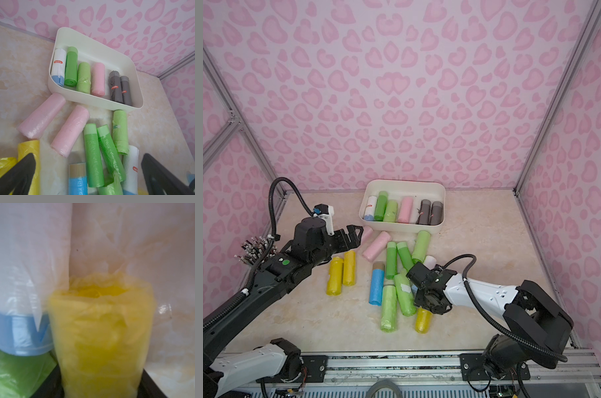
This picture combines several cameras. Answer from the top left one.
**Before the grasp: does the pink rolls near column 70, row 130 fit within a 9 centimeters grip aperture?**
Yes

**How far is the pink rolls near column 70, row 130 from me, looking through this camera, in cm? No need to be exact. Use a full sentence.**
The pink rolls near column 70, row 130 is at a depth of 28 centimeters.

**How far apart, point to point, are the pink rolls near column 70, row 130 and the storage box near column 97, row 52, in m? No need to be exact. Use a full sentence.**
In the real scene, the pink rolls near column 70, row 130 and the storage box near column 97, row 52 are separated by 0.35 meters, point to point.

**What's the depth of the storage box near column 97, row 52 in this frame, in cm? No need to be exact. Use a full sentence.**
Measured from the camera, the storage box near column 97, row 52 is 49 centimeters away.

